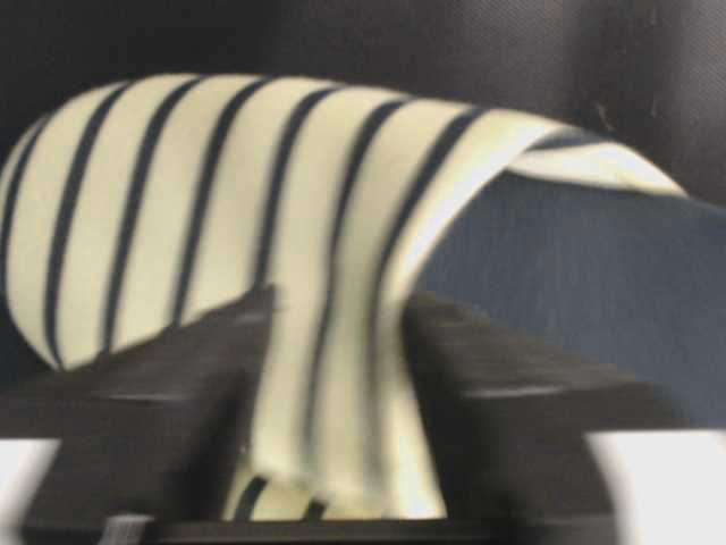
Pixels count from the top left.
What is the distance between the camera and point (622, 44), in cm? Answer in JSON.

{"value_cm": 21}

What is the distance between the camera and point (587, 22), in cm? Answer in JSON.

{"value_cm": 21}

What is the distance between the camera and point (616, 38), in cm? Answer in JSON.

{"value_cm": 21}

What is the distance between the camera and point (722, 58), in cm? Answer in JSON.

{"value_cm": 21}

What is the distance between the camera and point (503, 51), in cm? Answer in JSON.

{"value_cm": 22}

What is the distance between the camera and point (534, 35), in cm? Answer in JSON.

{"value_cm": 22}

